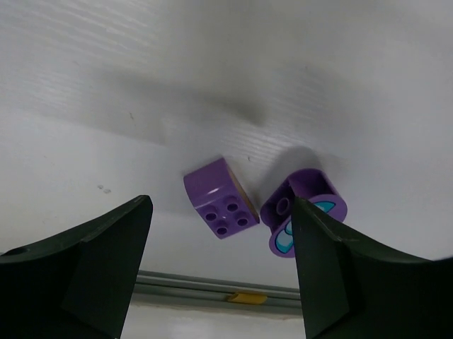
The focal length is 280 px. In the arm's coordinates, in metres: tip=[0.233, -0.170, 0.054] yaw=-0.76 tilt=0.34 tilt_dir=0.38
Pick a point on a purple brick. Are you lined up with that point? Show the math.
Purple brick: at (217, 197)
Spot straight below the gripper: (208, 163)
Error right in the image: about 0.004 m
Error up in the image: about -0.016 m
Image right, in the arm's axes = (cos(yaw), sin(yaw)) = (cos(-0.76), sin(-0.76)) = (0.725, -0.689)
Image up, in the arm's axes = (-sin(yaw), cos(yaw)) = (0.689, 0.725)
Move = error right * image right + error up * image up = 0.004 * (0.725, -0.689) + (-0.016) * (0.689, 0.725) = (-0.008, -0.014) m
Goal = tip + move = (0.233, -0.170) + (-0.008, -0.014) = (0.225, -0.184) m
Length of the move = sqrt((-0.008)^2 + (-0.014)^2) = 0.016 m
Lined up (within 0.02 m)? 0.016 < 0.02, so yes
